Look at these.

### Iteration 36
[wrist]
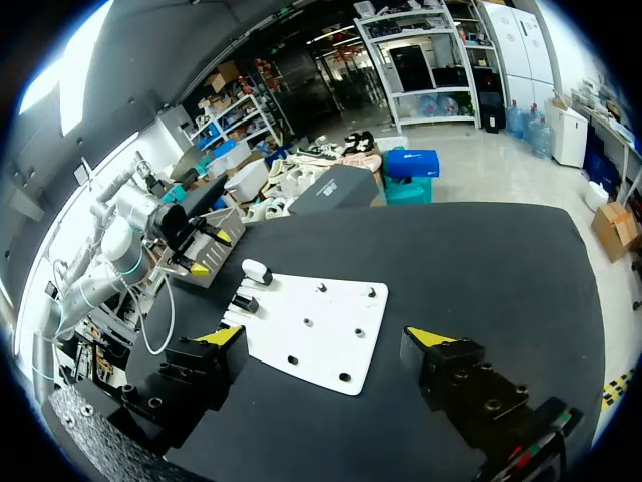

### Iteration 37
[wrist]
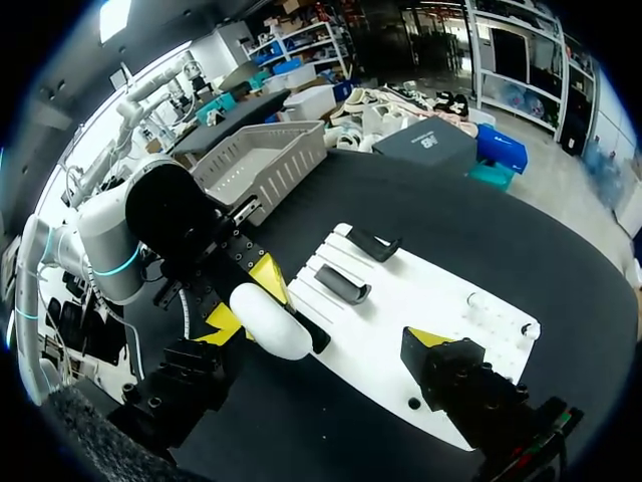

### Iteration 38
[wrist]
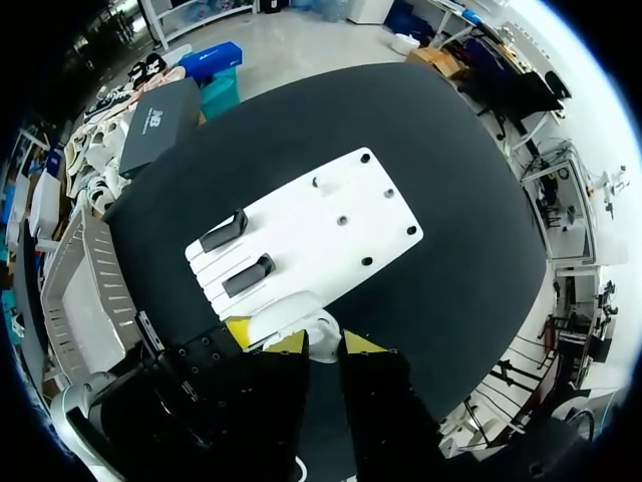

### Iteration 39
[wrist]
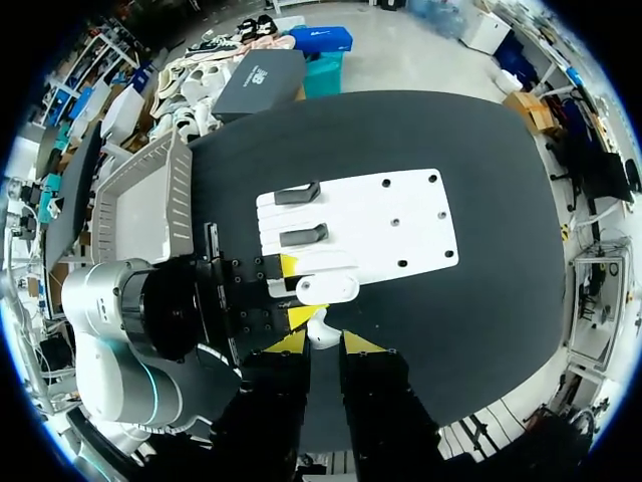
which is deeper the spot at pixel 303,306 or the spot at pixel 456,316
the spot at pixel 456,316

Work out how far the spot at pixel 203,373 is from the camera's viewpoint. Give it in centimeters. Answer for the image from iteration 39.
about 32.3 centimeters

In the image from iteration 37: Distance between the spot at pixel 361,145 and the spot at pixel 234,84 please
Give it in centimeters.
about 366.5 centimeters

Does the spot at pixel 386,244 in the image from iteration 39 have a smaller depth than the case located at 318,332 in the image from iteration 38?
no

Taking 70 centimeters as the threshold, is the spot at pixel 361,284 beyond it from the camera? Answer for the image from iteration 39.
no

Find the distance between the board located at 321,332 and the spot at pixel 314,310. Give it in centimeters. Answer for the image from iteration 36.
about 3.8 centimeters

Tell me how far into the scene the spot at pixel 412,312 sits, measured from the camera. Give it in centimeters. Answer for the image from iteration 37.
about 20.1 centimeters

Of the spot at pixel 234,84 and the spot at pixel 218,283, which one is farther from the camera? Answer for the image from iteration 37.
the spot at pixel 234,84

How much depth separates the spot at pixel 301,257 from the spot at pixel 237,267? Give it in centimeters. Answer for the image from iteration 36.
about 7.5 centimeters

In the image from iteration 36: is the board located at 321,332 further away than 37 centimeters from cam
no

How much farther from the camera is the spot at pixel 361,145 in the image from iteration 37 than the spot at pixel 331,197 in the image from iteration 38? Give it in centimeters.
46.4 centimeters

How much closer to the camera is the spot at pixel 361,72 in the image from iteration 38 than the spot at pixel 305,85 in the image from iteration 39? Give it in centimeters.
55.0 centimeters

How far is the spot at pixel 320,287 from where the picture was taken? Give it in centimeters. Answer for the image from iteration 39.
about 16.3 centimeters

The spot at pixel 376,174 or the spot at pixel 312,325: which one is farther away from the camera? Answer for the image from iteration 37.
the spot at pixel 376,174

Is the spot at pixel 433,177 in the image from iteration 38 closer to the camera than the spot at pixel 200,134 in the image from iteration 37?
yes

